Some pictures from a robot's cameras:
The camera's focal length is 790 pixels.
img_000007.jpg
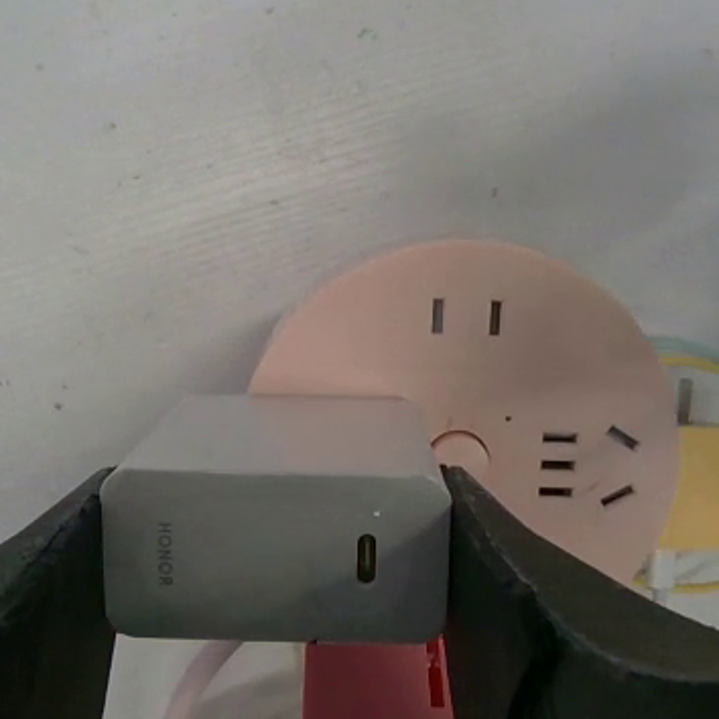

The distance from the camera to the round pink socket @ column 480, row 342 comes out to 17 centimeters.
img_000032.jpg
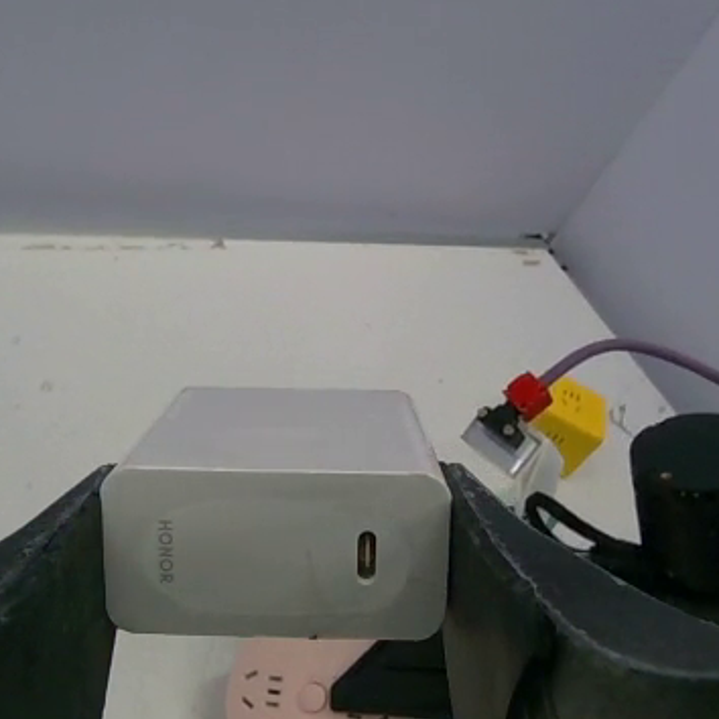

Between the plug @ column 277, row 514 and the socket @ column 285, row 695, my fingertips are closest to the plug.
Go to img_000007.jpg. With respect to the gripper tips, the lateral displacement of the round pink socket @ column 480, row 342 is 4 centimeters to the right.
